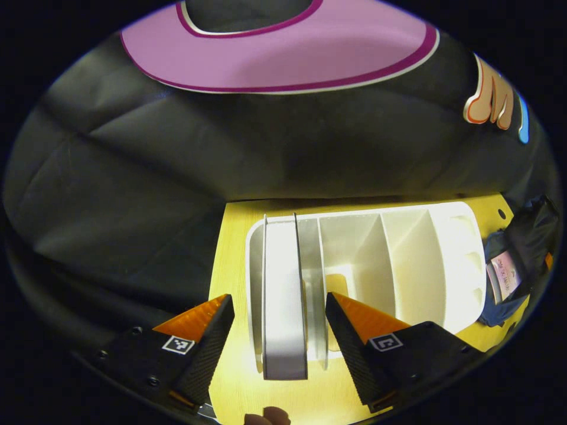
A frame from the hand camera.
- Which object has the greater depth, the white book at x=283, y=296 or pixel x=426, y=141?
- pixel x=426, y=141
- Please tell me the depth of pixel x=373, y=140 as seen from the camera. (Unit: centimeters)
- 20.5 centimeters
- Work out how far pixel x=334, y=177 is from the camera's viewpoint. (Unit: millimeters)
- 284 millimeters
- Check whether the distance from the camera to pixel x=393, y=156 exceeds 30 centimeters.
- nope
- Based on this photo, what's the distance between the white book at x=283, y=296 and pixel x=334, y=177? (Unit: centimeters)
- 22.4 centimeters
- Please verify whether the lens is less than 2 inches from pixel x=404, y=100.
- nope
